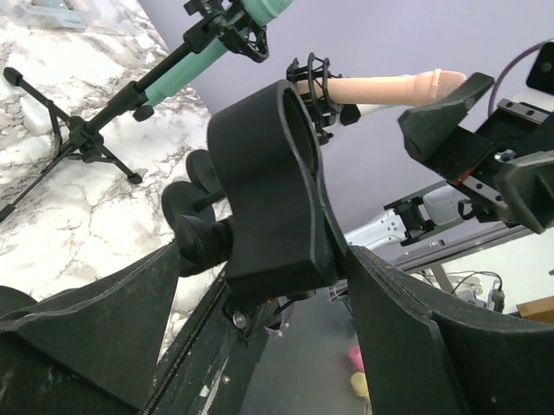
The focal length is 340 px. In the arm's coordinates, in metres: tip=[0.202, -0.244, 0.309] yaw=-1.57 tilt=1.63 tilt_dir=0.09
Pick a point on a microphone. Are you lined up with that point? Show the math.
Microphone: pixel (182, 73)
Where the gripper would land if lowered straight down: (264, 254)
Error right in the picture ~ -0.031 m
Error up in the picture ~ 0.304 m
Picture right, in the arm's axes = (cos(yaw), sin(yaw)) = (cos(-1.57), sin(-1.57)) = (0.001, -1.000)
Picture up, in the arm's axes = (-sin(yaw), cos(yaw)) = (1.000, 0.001)
Move = error right * picture right + error up * picture up = -0.031 * (0.001, -1.000) + 0.304 * (1.000, 0.001) = (0.304, 0.031) m
Goal = tip + move = (0.202, -0.244) + (0.304, 0.031) = (0.506, -0.213) m
Length of the move = sqrt(0.304**2 + 0.031**2) = 0.306 m
Lined up (within 0.02 m)? 0.306 >= 0.02, so no
